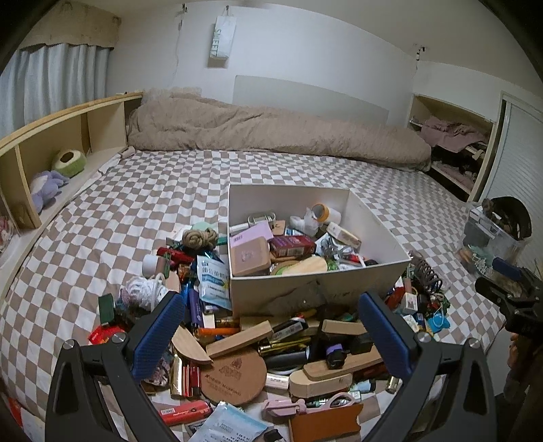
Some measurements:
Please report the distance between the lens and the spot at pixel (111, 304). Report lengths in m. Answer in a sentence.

Looking through the camera, the spot at pixel (111, 304) is about 0.248 m away.

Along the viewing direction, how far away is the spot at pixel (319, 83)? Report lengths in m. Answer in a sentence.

The camera is separated from the spot at pixel (319, 83) by 1.148 m.

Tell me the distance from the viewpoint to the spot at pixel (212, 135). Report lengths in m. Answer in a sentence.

The camera is separated from the spot at pixel (212, 135) by 0.955 m.

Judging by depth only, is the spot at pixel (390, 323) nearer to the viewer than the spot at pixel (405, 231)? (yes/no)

Yes.

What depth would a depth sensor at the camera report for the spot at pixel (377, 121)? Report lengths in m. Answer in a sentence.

The z-distance from the camera to the spot at pixel (377, 121) is 1.344 m.

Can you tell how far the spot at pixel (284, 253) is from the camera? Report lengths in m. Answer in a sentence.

Seen from the camera, the spot at pixel (284, 253) lies at a depth of 0.390 m.

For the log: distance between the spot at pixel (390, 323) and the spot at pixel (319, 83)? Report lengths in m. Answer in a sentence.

The spot at pixel (319, 83) lies at a distance from the spot at pixel (390, 323) of about 1.466 m.

